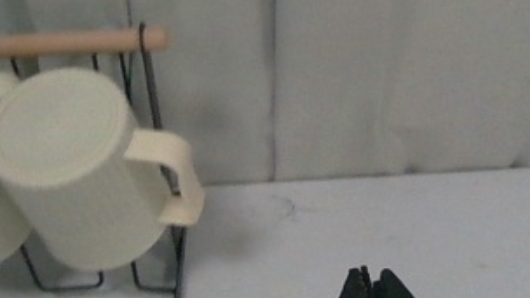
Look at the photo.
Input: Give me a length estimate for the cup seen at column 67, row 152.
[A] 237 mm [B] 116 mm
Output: [B]
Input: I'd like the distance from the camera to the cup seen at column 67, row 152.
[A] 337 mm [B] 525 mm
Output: [A]
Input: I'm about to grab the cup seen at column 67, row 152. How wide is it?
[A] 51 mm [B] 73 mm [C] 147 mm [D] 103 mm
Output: [B]
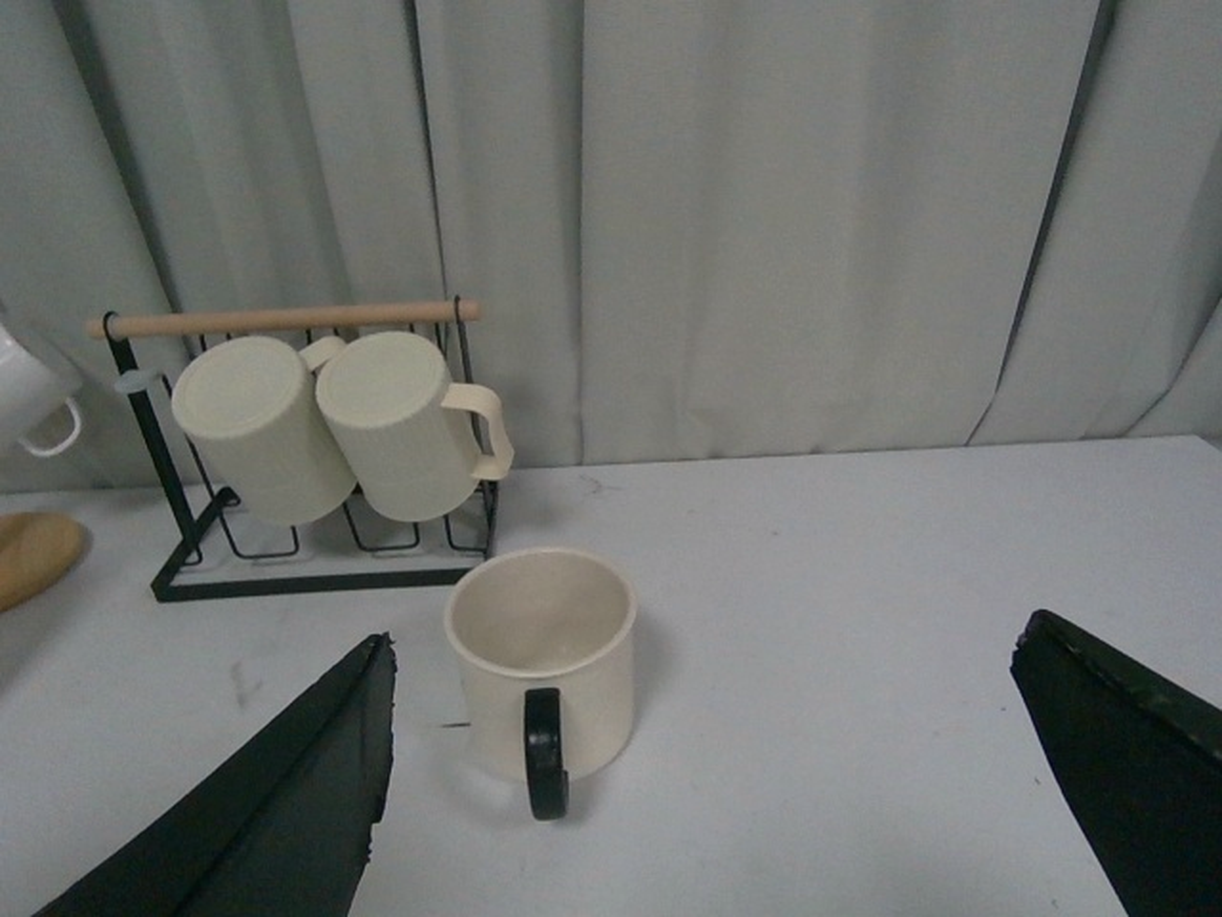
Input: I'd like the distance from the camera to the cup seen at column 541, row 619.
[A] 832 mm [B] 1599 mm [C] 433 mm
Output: [C]
